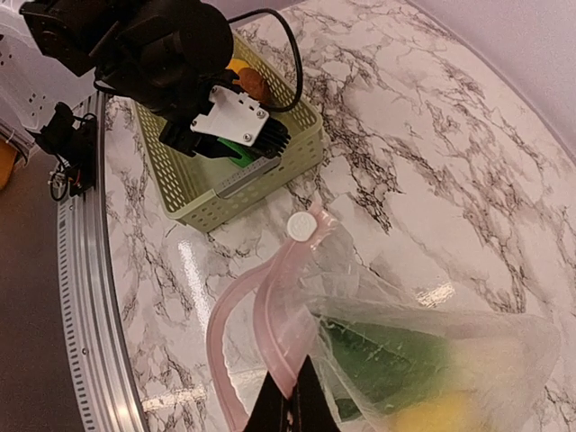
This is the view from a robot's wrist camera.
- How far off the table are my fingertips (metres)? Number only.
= 0.248
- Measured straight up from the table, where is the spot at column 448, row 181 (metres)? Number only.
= 0.000
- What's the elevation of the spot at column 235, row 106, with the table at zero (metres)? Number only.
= 0.151
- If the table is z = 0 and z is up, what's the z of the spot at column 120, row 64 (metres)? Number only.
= 0.243
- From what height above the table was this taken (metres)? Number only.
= 0.352
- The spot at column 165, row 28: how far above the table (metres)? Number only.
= 0.264
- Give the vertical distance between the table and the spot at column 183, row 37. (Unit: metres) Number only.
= 0.254
